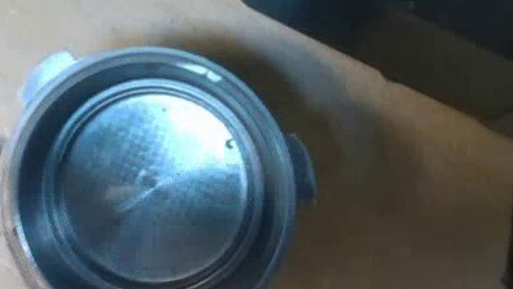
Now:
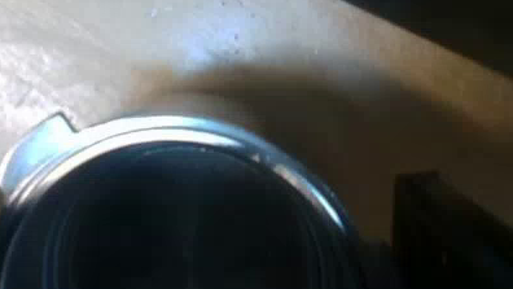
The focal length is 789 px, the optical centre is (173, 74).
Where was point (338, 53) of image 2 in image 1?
[260, 60]
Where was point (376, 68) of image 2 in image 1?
[288, 71]
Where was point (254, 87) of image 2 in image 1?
hidden
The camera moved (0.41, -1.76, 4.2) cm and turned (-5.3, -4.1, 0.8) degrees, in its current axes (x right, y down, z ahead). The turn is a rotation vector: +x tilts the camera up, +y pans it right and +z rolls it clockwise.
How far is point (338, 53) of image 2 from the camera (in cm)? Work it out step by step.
In image 1: (260, 60)
Lens distortion: small
Without the rotation = (260, 60) rotated by (5.3, 4.1, -0.8) degrees = (318, -16)
Disparity in y = -16 - 53 = -69 px
Pixels from centre = -16 - 74 = -90 px
Depth = (focal length * move down - pixels from centre * move ahead) / disparity = (789 * (-1.76) - (-90) * 4.2) / (-69) = (-1388.64 - (-378)) / (-69) = -1010.64 / (-69) = 14.6 cm
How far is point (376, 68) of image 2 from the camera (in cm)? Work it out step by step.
In image 1: (288, 71)
Lens distortion: small
Without the rotation = (288, 71) rotated by (5.3, 4.1, -0.8) degrees = (347, -5)
Disparity in y = -5 - 68 = -73 px
Pixels from centre = -5 - 74 = -79 px
Depth = (focal length * move down - pixels from centre * move ahead) / disparity = (789 * (-1.76) - (-79) * 4.2) / (-73) = (-1388.64 - (-331.8)) / (-73) = -1056.84 / (-73) = 14.5 cm
